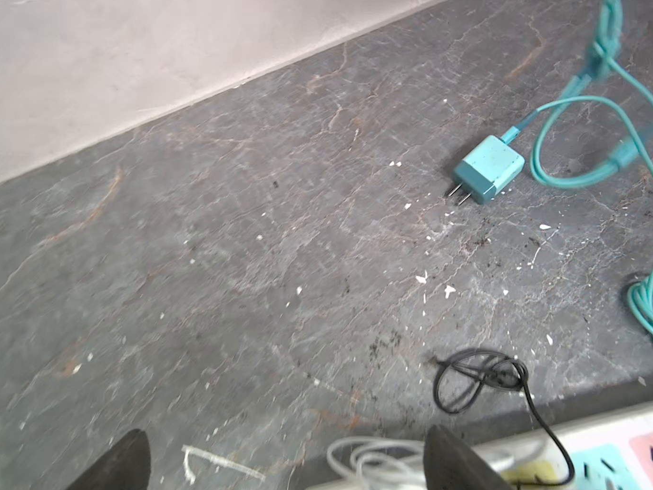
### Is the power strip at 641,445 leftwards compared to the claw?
No

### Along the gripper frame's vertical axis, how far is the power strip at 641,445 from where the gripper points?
9.5cm down

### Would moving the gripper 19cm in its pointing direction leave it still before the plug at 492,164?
Yes

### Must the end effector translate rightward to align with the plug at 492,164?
Yes

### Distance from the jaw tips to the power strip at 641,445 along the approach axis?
Around 6.7cm

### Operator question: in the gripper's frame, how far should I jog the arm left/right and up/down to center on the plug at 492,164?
19.6cm right and 3.4cm up

